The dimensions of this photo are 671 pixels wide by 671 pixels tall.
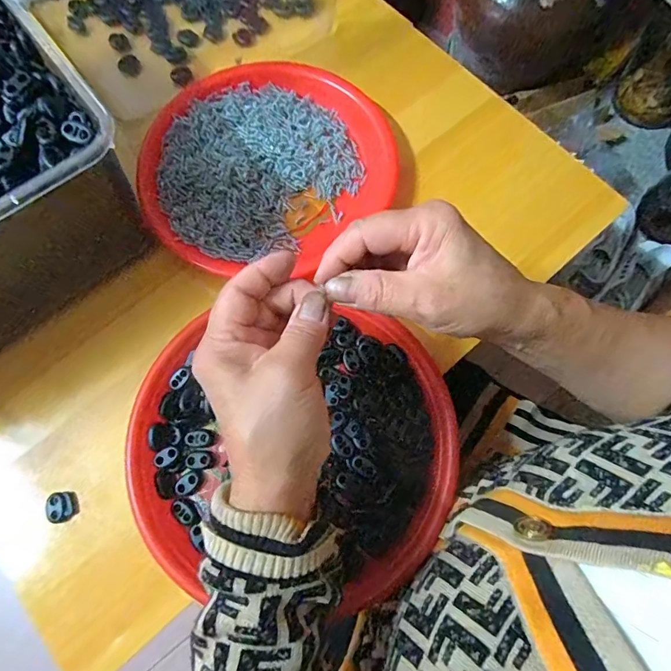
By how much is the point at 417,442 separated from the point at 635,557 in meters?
0.172

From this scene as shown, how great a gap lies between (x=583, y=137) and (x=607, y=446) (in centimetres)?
82.5

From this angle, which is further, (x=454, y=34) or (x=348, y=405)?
(x=454, y=34)

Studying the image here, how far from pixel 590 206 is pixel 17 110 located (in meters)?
0.476

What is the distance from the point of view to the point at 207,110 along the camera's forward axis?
1.400ft

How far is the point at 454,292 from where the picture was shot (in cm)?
22.6

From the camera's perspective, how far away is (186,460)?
34.2 centimetres

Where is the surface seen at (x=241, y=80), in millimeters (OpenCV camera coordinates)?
(-93, -251, 442)

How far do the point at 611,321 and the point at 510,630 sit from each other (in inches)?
7.09

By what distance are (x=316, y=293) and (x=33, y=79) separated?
24.4cm

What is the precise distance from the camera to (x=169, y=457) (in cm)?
33.8

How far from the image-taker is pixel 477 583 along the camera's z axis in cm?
21.2

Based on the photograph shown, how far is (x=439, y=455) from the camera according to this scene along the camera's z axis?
0.337 m

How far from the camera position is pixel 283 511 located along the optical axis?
218 millimetres

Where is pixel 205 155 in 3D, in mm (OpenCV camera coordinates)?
(-116, -160, 399)

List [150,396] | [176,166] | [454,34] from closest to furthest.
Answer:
1. [150,396]
2. [176,166]
3. [454,34]

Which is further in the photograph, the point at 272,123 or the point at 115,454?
the point at 272,123

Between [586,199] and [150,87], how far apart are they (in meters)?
0.444

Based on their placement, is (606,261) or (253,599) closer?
(253,599)

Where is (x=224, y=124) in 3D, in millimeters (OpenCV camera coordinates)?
(-104, -197, 420)

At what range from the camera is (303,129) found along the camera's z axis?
0.432m

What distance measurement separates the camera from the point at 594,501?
0.212 metres

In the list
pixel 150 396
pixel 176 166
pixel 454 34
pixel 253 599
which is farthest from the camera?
pixel 454 34
